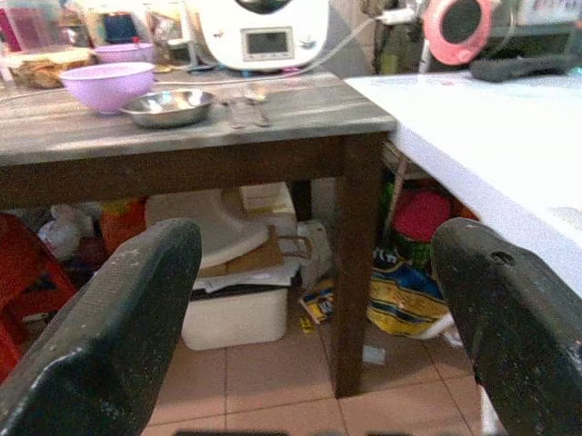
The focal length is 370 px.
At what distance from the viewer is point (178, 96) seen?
0.599 m

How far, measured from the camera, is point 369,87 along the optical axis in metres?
0.724

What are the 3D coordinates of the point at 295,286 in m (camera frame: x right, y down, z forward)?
(0.008, 0.213, 1.160)

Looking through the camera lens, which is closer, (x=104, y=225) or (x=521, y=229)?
(x=521, y=229)

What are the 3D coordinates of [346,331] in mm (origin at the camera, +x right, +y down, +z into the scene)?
(115, 245, 799)

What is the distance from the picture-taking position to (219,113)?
0.580 metres

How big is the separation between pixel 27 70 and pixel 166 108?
17.71 inches

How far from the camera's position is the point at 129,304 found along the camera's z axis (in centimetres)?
6.2

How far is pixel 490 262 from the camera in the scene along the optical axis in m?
0.075

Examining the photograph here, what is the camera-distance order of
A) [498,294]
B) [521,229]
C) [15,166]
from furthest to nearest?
[15,166]
[521,229]
[498,294]

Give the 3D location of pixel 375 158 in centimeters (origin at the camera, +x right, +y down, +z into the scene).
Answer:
(12.6, -9.1, 56.4)

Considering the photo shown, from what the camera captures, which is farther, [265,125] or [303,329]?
[303,329]

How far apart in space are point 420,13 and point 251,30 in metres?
0.387

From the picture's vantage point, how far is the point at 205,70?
92.8cm

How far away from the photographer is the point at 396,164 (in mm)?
917

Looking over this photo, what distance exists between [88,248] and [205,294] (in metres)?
0.440

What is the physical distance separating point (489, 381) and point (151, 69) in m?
0.662

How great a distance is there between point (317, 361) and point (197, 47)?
0.916 meters

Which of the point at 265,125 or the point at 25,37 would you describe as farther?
the point at 25,37

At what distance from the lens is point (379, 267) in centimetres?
94.7

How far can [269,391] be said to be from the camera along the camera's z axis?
958mm

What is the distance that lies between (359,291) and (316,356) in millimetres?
392

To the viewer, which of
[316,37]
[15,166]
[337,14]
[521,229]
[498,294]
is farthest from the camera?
[337,14]
